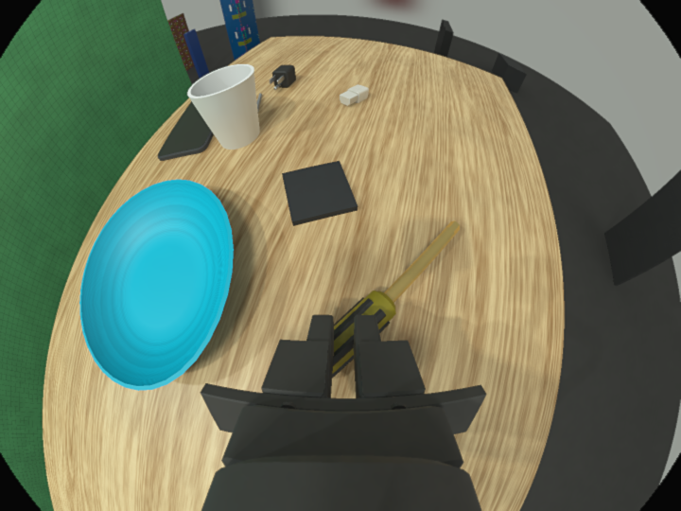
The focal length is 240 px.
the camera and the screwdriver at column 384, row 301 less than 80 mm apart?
No
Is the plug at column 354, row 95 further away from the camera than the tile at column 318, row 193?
Yes
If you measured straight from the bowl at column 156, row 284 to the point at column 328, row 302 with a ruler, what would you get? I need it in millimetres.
147 mm
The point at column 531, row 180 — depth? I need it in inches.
8.7 in
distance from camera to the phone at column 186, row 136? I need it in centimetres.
23.3 cm
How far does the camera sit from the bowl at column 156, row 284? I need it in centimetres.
16.5 cm
